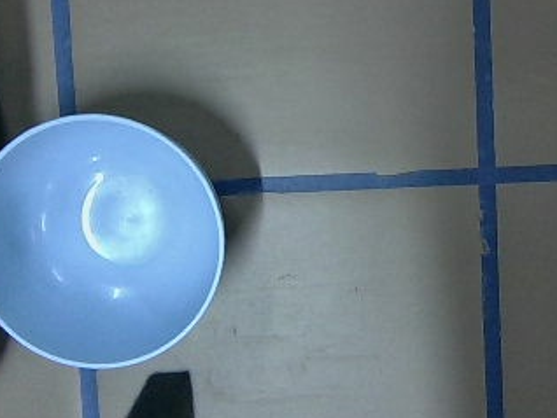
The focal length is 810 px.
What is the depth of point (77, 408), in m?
0.49
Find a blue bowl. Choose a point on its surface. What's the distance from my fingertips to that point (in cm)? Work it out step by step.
Where the fingertips would meet: pixel (435, 385), depth ≈ 16.0 cm
Blue bowl: pixel (93, 217), depth ≈ 47.2 cm
Forward = object depth - fingertip depth = 47.2 - 16.0 = 31.2 cm
Right of the fingertips ≈ -17.4 cm
Down from the fingertips ≈ 1.4 cm
Total distance = sqrt(forward^2 + right^2 + down^2) = sqrt(31.2^2 + (-17.4)^2 + 1.4^2) = 35.8 cm
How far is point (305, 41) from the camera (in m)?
0.47
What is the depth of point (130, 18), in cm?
46.8
